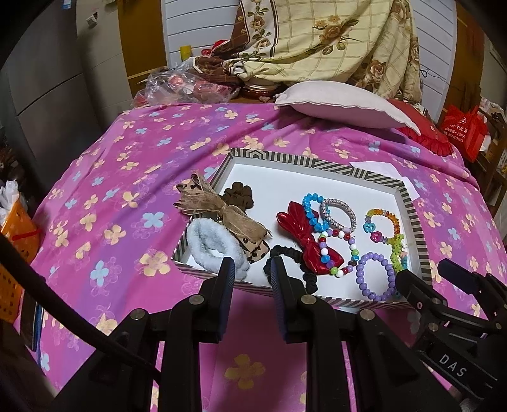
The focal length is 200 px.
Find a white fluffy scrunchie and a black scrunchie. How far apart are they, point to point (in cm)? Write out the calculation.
White fluffy scrunchie: pixel (206, 235), depth ≈ 21.4 cm
Black scrunchie: pixel (310, 279), depth ≈ 21.2 cm
Difference across the image ≈ 13.1 cm
Depth difference = 21.4 - 21.2 = 0.2 cm
Distance = √(difference across the image² + depth difference²) = √(13.1² + 0.2²) = 13.1 cm
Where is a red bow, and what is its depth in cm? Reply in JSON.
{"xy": [294, 222], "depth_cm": 24.4}
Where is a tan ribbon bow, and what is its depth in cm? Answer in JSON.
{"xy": [198, 201], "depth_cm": 23.4}
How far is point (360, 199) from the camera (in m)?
0.302
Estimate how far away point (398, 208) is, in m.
0.290
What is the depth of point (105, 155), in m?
0.424
